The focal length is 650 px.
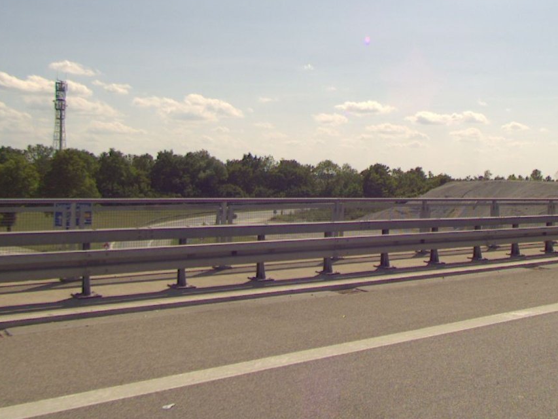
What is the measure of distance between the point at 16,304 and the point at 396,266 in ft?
20.8

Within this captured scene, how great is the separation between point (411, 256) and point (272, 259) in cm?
406

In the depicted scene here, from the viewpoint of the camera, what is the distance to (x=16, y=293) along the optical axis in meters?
8.50

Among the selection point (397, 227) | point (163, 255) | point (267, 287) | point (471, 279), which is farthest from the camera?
point (397, 227)

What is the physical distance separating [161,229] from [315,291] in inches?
92.4

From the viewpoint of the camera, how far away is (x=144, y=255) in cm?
855

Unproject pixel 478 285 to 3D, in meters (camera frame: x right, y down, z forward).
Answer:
(3.15, 1.16, 10.10)

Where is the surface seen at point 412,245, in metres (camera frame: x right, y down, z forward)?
(2.39, 0.61, 11.45)

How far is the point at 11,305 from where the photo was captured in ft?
25.7

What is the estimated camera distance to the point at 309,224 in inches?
408

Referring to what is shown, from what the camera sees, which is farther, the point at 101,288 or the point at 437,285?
the point at 437,285

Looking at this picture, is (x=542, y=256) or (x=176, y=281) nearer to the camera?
(x=176, y=281)

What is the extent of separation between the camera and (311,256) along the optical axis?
33.2 ft

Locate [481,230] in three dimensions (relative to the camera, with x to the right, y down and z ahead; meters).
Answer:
(3.97, 0.40, 12.50)

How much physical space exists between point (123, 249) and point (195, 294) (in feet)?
3.59

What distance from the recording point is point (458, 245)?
40.1 ft

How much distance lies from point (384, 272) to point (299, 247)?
174 cm

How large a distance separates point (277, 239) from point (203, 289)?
254 centimetres

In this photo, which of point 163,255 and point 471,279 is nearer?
point 163,255

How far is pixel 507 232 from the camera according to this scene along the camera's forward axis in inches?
514

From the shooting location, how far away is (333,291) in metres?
9.49

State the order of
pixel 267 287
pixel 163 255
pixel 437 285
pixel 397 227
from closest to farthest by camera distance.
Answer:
pixel 163 255, pixel 267 287, pixel 437 285, pixel 397 227

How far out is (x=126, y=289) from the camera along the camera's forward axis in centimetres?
897
